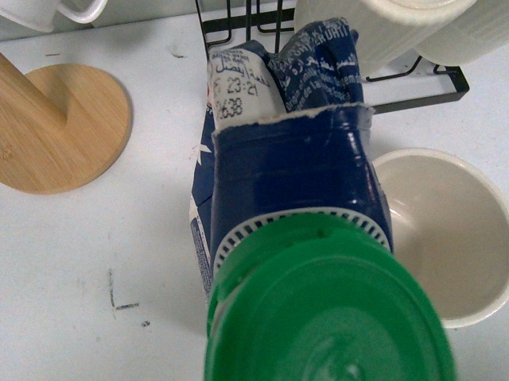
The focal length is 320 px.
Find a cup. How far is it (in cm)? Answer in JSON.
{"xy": [445, 230], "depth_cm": 20.8}
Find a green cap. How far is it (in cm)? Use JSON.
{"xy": [326, 310], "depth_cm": 5.8}
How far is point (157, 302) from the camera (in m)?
0.23
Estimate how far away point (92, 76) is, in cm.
27.8
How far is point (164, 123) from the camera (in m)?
0.28
